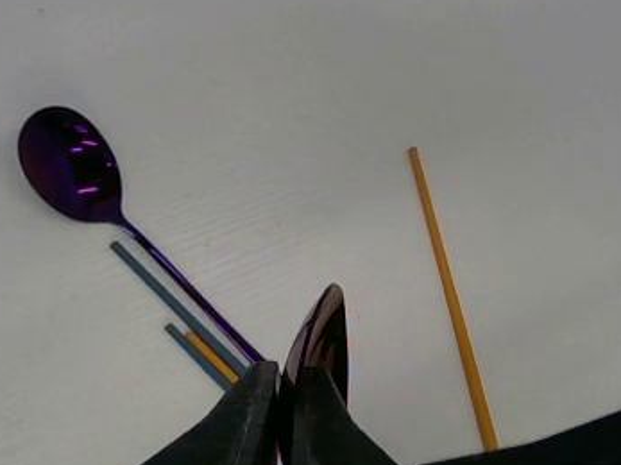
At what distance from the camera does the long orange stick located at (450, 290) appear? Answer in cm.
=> 39.5 centimeters
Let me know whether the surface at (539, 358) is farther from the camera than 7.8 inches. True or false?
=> true
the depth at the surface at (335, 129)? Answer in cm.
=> 38.0 centimeters
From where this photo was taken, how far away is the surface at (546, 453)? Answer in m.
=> 0.138 meters
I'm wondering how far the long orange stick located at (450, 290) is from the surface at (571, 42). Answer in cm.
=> 19.9 centimeters
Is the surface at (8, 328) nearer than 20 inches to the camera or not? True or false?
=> true
